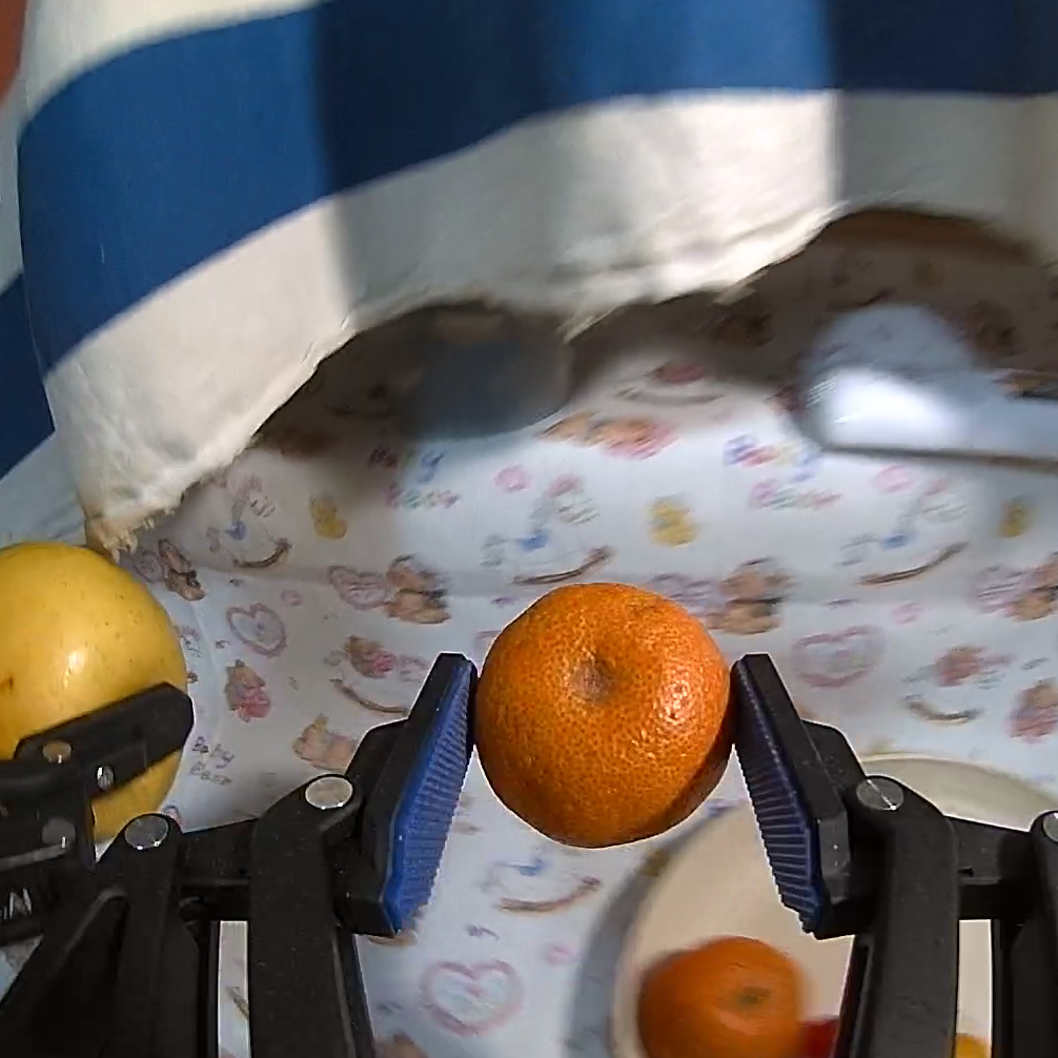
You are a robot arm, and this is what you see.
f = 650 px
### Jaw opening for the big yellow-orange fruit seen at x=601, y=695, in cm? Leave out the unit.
4.4

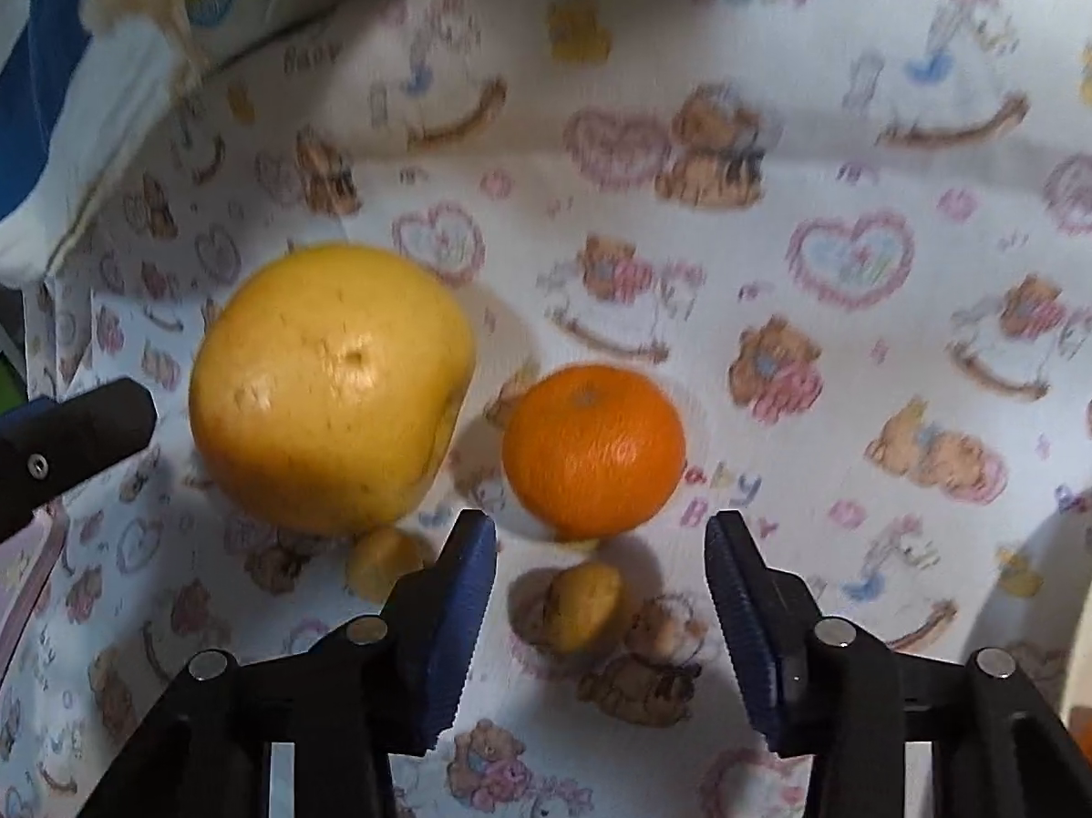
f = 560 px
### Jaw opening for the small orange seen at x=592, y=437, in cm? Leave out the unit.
4.7

